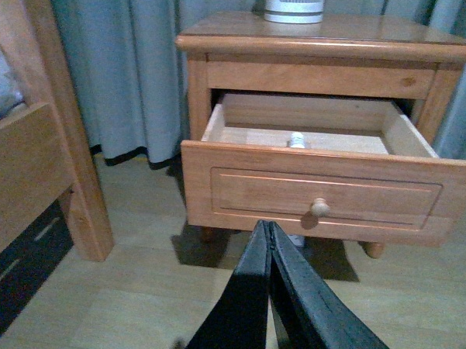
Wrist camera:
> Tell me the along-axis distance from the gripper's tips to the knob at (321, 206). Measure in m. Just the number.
0.243
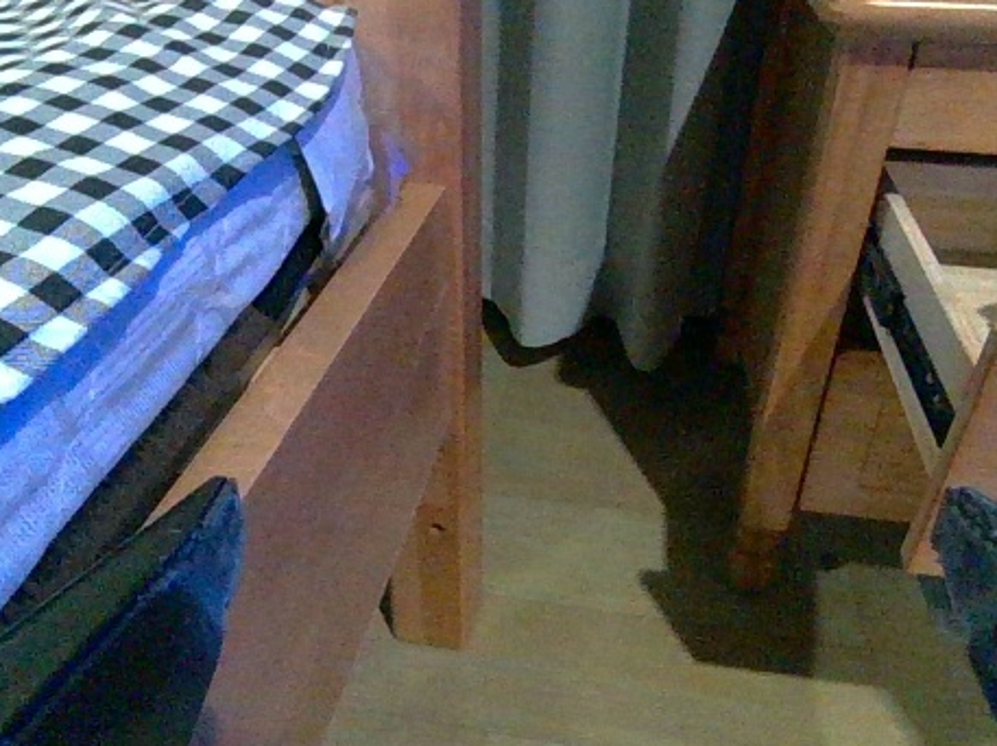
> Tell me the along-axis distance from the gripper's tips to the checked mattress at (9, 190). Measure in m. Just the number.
0.144
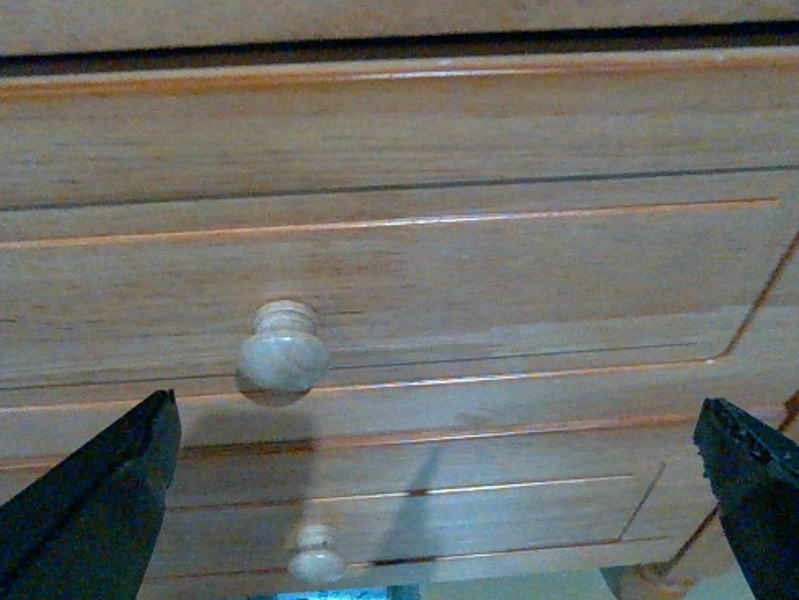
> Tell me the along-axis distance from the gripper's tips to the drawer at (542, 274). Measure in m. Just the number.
0.070
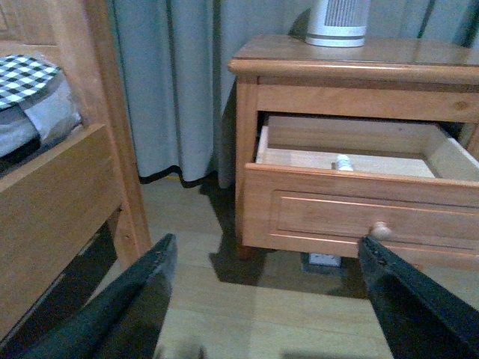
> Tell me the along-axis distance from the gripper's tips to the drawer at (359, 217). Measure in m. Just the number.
0.246
